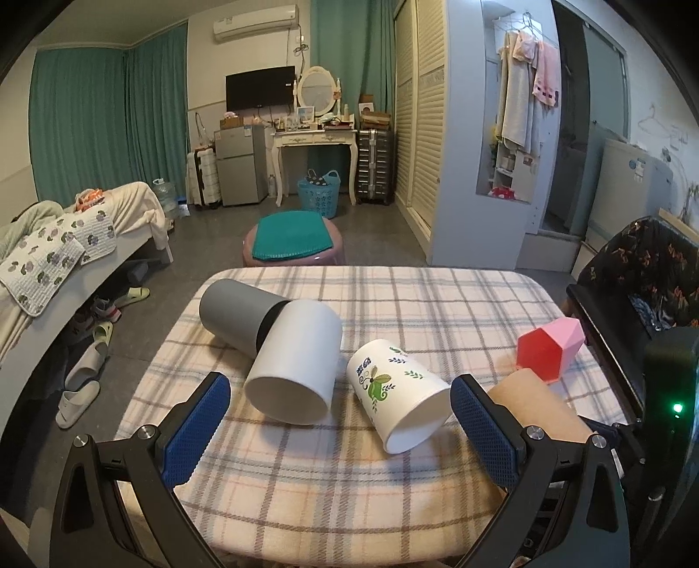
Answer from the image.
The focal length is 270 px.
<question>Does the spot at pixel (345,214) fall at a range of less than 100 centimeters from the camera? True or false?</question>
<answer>False</answer>
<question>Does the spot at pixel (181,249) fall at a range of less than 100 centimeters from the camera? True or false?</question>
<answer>False</answer>
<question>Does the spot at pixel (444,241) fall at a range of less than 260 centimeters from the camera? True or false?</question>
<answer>True</answer>
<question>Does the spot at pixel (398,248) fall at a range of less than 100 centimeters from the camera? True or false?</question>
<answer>False</answer>
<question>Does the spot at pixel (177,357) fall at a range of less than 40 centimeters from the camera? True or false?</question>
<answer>True</answer>
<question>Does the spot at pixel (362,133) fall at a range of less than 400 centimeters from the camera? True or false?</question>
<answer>True</answer>
